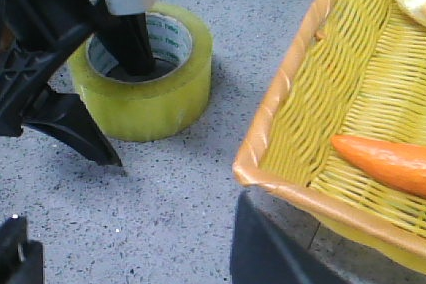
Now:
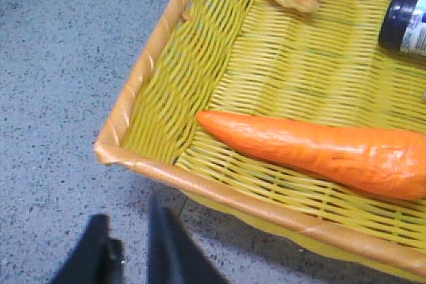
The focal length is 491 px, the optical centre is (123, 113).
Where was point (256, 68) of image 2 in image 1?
[394, 91]
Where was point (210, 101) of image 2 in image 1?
[343, 124]
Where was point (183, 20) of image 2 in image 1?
[317, 39]
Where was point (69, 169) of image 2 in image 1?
[193, 186]
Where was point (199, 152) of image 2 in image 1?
[333, 178]
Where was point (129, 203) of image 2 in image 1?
hidden
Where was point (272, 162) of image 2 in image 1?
[417, 194]
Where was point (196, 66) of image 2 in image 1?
[330, 87]
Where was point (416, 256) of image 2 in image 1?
out of view
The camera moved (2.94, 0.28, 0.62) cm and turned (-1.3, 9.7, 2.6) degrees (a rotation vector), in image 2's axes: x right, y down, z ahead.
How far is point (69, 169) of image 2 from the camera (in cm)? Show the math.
Same point in image 1: (193, 186)
Lens distortion: small
Without the rotation = (193, 186) rotated by (1.3, -9.7, -2.6) degrees = (112, 173)
Disparity in x = 112 - 69 = 43 px
Pixels from centre = 112 - 123 = -11 px
Depth = (focal length * move right - pixels from centre * move ahead) / disparity = (491 * 2.94 - (-11) * 0.62) / 43 = (1443.54 - (-6.82)) / 43 = 1450.36 / 43 = 33.7 cm
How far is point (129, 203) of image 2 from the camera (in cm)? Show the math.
Same point in image 1: hidden, so can't triangulate
Estimated depth ≈ 32.4 cm
